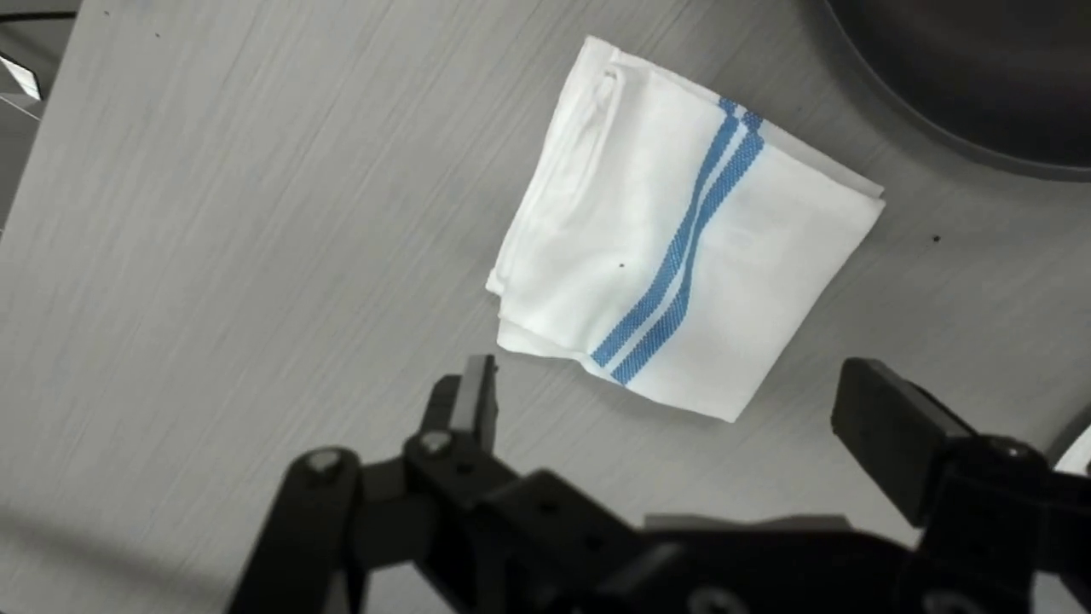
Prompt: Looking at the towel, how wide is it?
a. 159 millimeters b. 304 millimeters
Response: a

